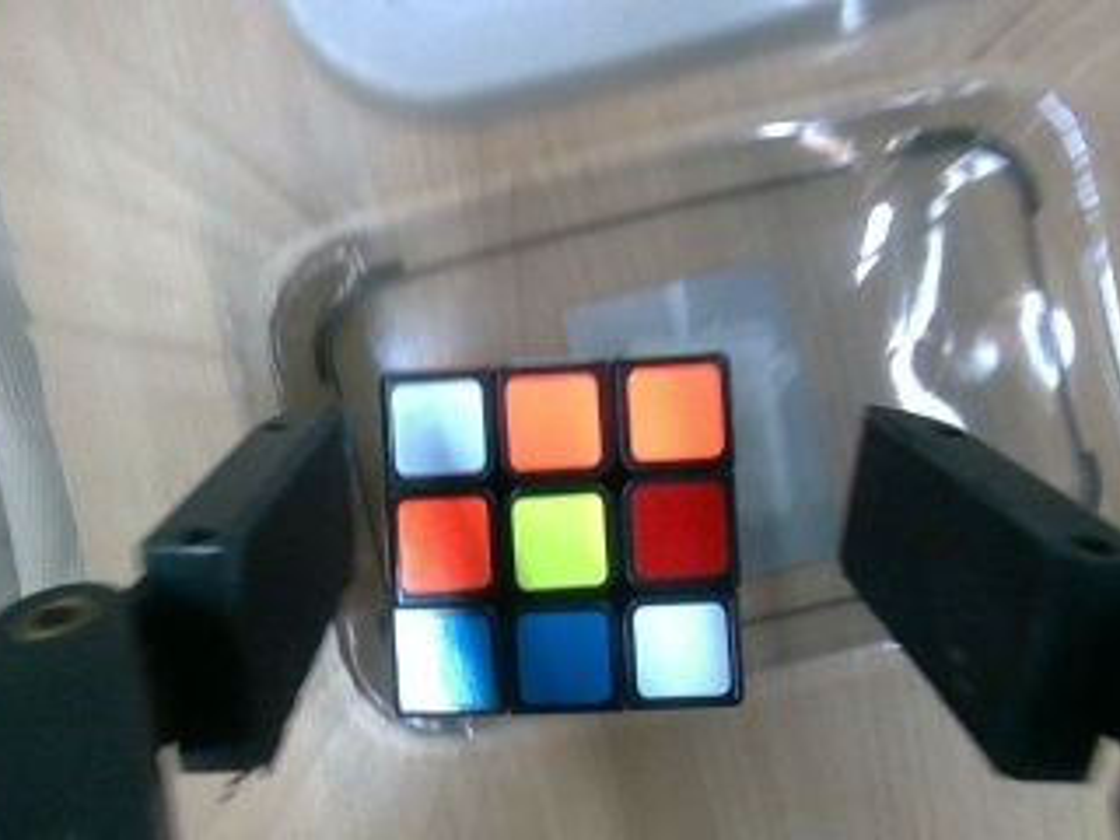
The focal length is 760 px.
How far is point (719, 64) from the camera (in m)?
0.176
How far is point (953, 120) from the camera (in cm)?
17.5
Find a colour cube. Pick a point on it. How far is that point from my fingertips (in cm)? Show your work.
Where the fingertips would meet: pixel (584, 463), depth ≈ 11.2 cm
Colour cube: pixel (558, 463), depth ≈ 12.4 cm
Forward = object depth - fingertip depth = 12.4 - 11.2 = 1.2 cm
Right of the fingertips ≈ -0.3 cm
Down from the fingertips ≈ 0.1 cm
Total distance = √(forward² + right² + down²) = √(1.2² + (-0.3)² + 0.1²) = 1.2 cm
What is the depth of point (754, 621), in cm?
18.2
